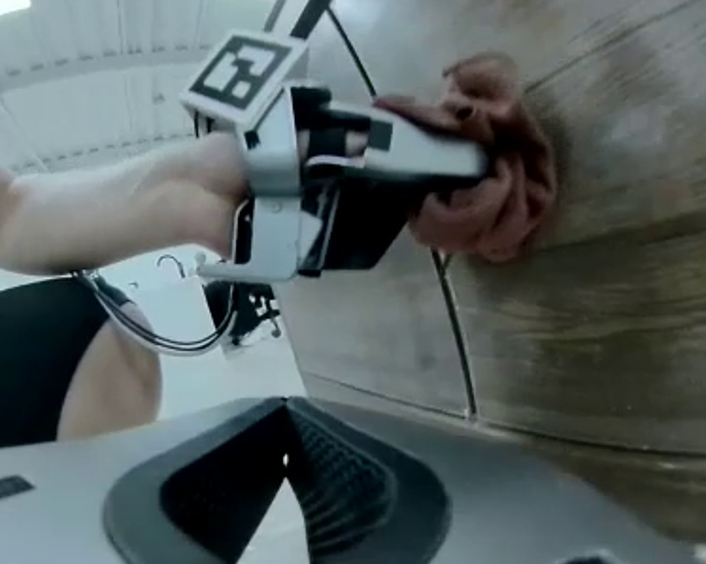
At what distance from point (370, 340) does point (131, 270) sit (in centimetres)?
521.2

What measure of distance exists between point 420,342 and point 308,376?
31.9cm

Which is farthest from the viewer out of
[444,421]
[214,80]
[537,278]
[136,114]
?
[136,114]

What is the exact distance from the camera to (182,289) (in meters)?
1.520

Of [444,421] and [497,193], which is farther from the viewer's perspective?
[444,421]

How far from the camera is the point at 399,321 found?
1.054ft

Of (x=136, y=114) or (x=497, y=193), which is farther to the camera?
(x=136, y=114)

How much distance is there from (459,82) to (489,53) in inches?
2.07

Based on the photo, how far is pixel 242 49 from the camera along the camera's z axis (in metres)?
0.133

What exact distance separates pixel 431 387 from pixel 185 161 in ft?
1.027

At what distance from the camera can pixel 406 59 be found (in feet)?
0.678

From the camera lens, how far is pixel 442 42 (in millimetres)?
179

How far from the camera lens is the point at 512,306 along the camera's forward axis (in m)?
0.218

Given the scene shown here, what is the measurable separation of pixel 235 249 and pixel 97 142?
4486 mm

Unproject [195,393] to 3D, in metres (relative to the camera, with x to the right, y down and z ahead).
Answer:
(-0.925, 0.698, 1.507)

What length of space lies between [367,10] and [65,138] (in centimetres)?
433.2

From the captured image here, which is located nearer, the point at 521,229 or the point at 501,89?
the point at 501,89

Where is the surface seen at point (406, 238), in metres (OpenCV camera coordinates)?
(0.053, -0.042, 0.280)

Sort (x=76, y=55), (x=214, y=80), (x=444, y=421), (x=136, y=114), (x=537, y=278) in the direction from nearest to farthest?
(x=214, y=80) → (x=537, y=278) → (x=444, y=421) → (x=76, y=55) → (x=136, y=114)

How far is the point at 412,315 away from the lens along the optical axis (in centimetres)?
30.4

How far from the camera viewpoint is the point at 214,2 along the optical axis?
166.3 centimetres

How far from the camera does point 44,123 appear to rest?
5.761ft

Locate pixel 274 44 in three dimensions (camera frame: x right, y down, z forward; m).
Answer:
(-0.040, -0.141, 0.132)
